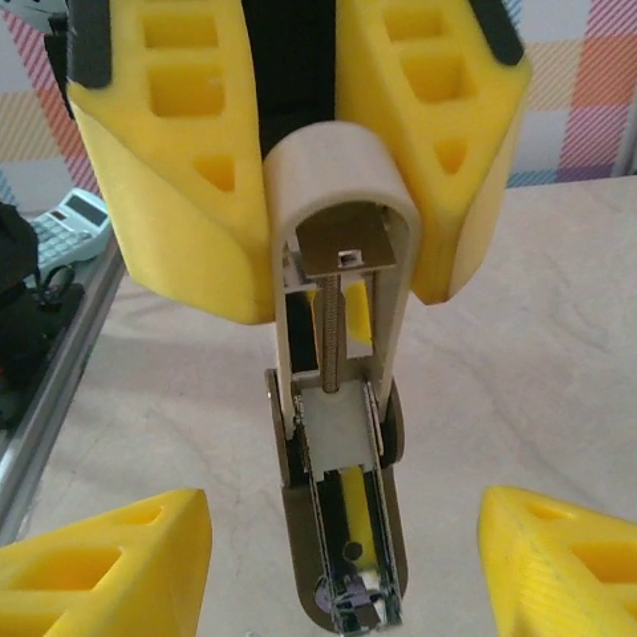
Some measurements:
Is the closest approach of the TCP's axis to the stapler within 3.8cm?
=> yes
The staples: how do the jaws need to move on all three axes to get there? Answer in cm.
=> 0.1 to the left, then 0.7 up, then 1.7 forward
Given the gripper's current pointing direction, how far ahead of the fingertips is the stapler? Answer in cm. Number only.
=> 0.9
